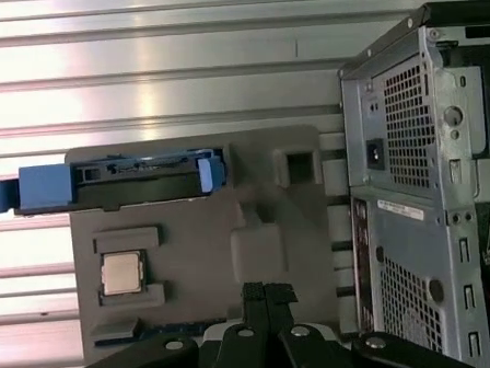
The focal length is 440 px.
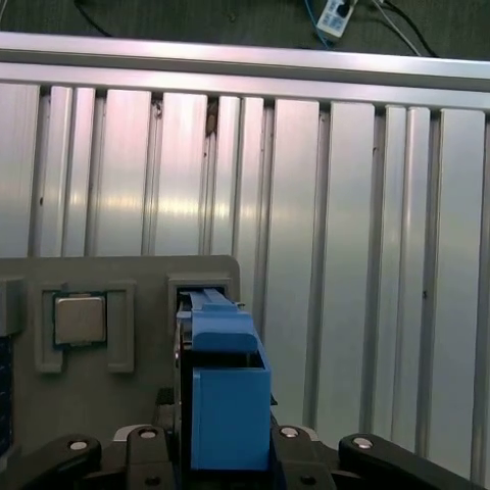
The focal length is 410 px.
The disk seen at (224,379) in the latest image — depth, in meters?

0.113 m

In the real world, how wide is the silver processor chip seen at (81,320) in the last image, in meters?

0.033 m

